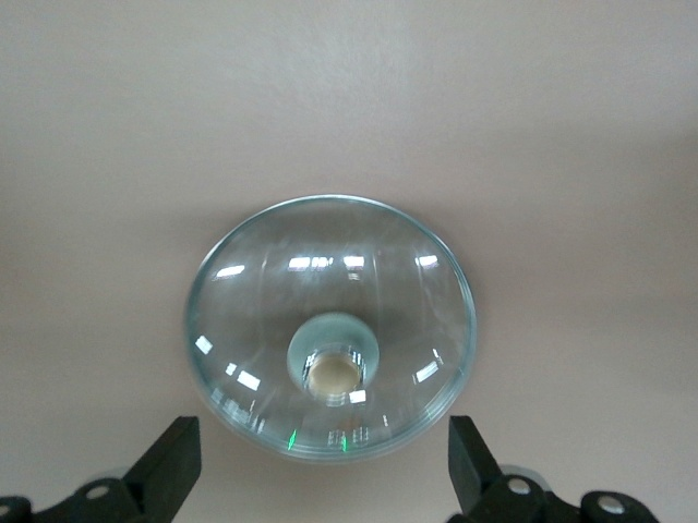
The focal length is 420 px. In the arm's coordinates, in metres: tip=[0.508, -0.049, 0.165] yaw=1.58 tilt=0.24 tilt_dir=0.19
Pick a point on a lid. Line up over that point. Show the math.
Lid: pixel (328, 283)
Where the gripper would land: (328, 281)
Offset right in the picture: about 0.000 m
Offset up in the picture: about -0.002 m
Picture right, in the arm's axes = (cos(yaw), sin(yaw)) = (cos(1.58), sin(1.58)) = (-0.009, 1.000)
Picture up, in the arm's axes = (-sin(yaw), cos(yaw)) = (-1.000, -0.009)
Move = offset right * picture right + offset up * picture up = 0.000 * (-0.009, 1.000) + (-0.002) * (-1.000, -0.009) = (0.002, 0.000) m
New position = tip + move = (0.508, -0.049) + (0.002, 0.000) = (0.510, -0.049) m
Length of the move = sqrt(0.002^2 + 0.000^2) = 0.002 m
Lined up before the move (within 0.02 m)? 0.002 < 0.02, so yes
